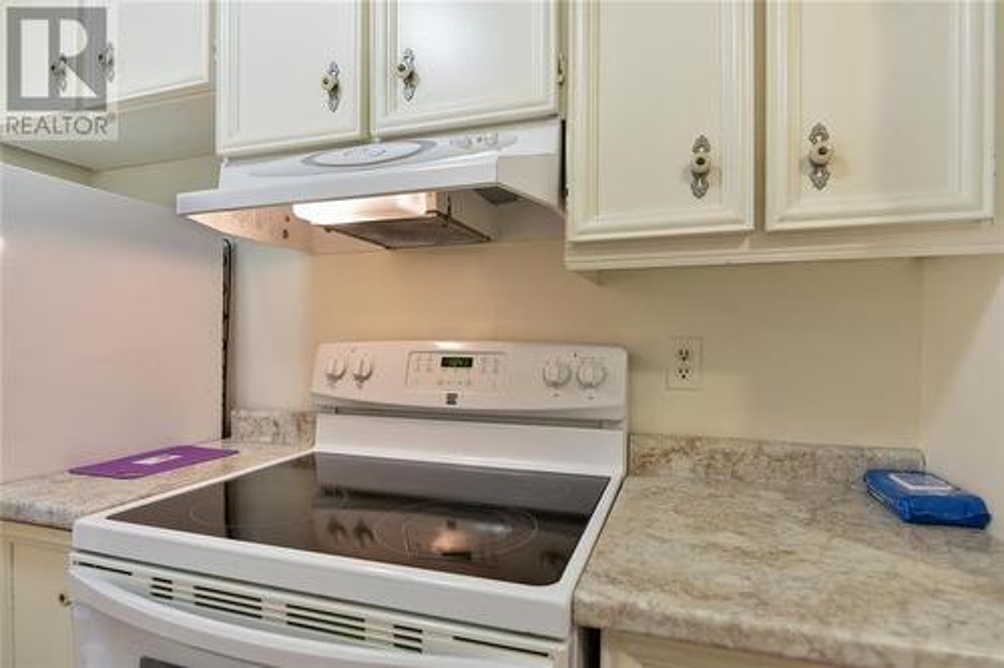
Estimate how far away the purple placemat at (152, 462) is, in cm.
125.1
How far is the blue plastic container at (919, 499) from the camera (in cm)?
88.3
